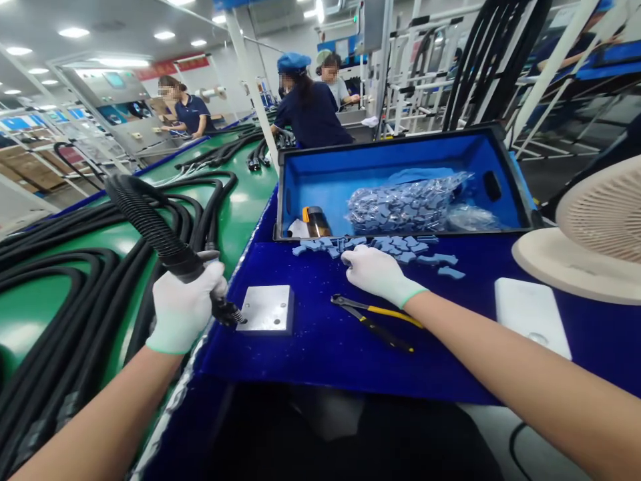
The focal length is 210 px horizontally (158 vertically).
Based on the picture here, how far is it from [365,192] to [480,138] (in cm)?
40.6

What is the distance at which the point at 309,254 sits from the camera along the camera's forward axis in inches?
21.18

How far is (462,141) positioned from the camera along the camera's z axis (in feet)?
2.286

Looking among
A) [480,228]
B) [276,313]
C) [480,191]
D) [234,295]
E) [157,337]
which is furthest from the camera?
[480,191]

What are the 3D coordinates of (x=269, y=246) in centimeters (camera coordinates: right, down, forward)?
(-14.5, 2.4, 57.9)

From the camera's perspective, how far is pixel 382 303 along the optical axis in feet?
1.321

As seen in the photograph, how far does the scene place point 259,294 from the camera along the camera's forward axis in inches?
15.65

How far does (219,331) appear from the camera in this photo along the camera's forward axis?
0.400 metres

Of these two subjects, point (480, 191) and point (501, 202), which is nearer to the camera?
point (501, 202)

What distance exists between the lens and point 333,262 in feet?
1.680

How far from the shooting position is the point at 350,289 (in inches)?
17.57

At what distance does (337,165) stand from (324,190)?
12.4 cm

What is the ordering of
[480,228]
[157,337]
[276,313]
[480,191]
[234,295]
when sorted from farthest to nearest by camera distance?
[480,191]
[480,228]
[234,295]
[276,313]
[157,337]

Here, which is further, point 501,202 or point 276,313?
point 501,202

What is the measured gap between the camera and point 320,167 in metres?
0.760

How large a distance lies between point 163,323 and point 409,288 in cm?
36.3

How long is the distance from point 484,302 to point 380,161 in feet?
2.073

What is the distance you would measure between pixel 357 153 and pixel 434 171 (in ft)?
0.817

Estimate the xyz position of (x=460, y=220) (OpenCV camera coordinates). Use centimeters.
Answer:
(39.0, -7.5, 63.7)

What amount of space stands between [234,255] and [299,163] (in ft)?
1.609

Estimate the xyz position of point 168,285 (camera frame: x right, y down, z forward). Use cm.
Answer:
(-20.1, 7.8, 25.8)

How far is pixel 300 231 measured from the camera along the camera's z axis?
73.1cm

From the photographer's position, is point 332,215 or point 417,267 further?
point 332,215
